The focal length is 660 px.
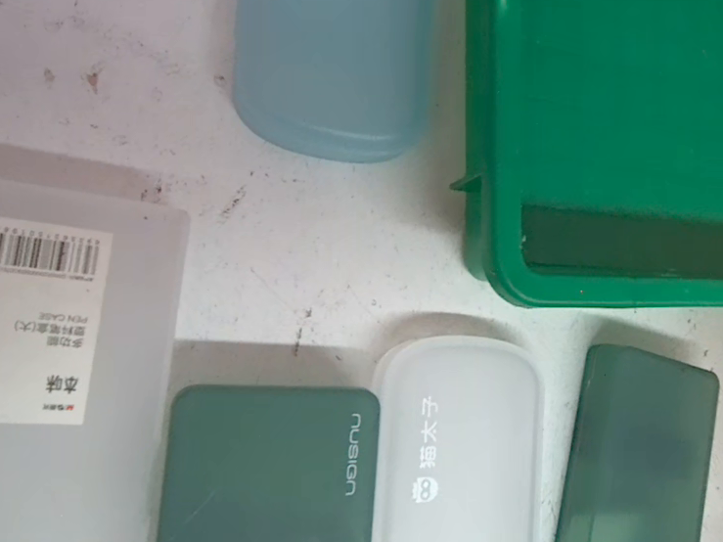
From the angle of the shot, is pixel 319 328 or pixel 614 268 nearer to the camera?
pixel 319 328

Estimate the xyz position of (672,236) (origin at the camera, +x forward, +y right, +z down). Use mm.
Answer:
(321, 164, -18)

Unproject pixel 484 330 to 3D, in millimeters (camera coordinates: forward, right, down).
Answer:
(294, 56, 25)

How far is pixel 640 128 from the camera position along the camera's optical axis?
1.055 feet

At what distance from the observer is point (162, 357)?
0.238 metres

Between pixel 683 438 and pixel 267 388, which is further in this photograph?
pixel 683 438

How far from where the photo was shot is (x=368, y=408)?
0.833ft

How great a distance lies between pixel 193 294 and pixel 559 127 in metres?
0.175

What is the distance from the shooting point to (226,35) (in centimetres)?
27.5

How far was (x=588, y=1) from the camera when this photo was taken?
318 millimetres

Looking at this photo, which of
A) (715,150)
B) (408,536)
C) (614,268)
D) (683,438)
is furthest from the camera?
(715,150)

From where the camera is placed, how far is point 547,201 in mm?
303

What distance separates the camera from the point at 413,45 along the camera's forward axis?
0.276 metres

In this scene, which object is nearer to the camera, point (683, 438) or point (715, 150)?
point (683, 438)

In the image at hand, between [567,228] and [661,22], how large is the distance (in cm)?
12.9

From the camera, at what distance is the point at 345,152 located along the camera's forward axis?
270 mm

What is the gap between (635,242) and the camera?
315 millimetres

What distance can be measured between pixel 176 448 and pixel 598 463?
0.168m

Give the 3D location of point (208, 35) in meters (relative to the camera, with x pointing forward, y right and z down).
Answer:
(0.273, -0.053, -0.083)

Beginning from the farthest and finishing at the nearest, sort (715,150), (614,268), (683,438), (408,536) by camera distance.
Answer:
(715,150), (614,268), (683,438), (408,536)

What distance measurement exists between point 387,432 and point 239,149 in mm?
116

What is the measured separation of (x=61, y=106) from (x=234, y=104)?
5.3 centimetres
